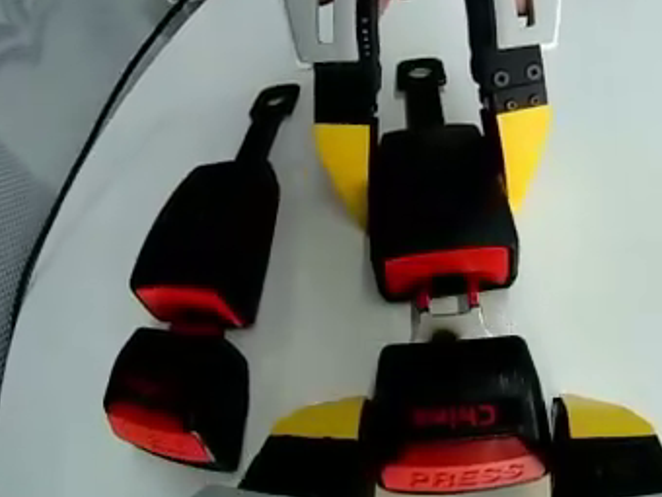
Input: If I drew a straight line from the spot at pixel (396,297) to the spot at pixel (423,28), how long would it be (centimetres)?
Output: 22.8
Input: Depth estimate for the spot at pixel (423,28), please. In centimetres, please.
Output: 27.5
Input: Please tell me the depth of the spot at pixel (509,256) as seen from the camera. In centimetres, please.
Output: 12.8
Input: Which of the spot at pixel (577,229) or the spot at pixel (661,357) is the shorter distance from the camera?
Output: spot at pixel (661,357)
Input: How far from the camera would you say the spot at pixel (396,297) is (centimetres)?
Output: 14.7
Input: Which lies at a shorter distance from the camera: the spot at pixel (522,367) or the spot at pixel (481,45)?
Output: spot at pixel (522,367)
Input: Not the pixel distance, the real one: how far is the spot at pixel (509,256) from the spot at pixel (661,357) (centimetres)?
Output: 7.5
